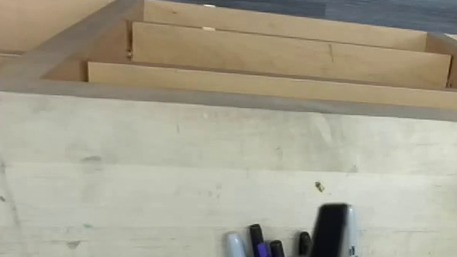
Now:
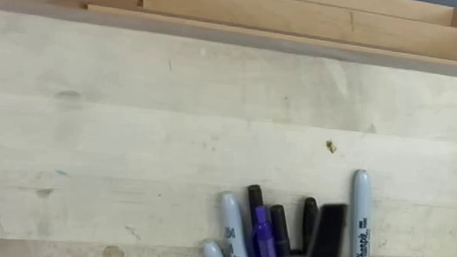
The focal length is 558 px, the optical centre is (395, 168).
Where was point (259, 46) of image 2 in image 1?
[253, 107]
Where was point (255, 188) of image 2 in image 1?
[256, 227]
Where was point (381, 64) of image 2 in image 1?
[358, 113]
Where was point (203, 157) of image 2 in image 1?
[209, 203]
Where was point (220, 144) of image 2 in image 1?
[223, 192]
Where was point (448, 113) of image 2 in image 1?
[419, 151]
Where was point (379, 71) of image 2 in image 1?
[357, 120]
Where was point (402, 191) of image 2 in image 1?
[384, 220]
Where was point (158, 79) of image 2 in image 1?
[168, 141]
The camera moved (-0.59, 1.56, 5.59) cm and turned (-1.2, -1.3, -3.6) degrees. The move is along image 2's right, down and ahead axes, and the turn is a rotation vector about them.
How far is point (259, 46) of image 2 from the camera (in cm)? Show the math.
Same point in image 1: (253, 107)
Lens distortion: small
Without the rotation = (253, 107) rotated by (1.2, 1.3, 3.6) degrees = (270, 87)
Shift in y = 87 - 46 = 41 px
Pixels from centre = 87 - 168 = -81 px
Depth = (focal length * move down - pixels from centre * move ahead) / shift = (558 * 1.56 - (-81) * 5.59) / 41 = (870.48 - (-452.79)) / 41 = 1323.27 / 41 = 32.3 cm
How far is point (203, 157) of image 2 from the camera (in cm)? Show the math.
Same point in image 1: (209, 203)
Lens distortion: small
Without the rotation = (209, 203) rotated by (1.2, 1.3, 3.6) degrees = (222, 180)
Shift in y = 180 - 157 = 23 px
Pixels from centre = 180 - 168 = 12 px
Depth = (focal length * move down - pixels from centre * move ahead) / shift = (558 * 1.56 - 12 * 5.59) / 23 = (870.48 - 67.08) / 23 = 803.4 / 23 = 34.9 cm
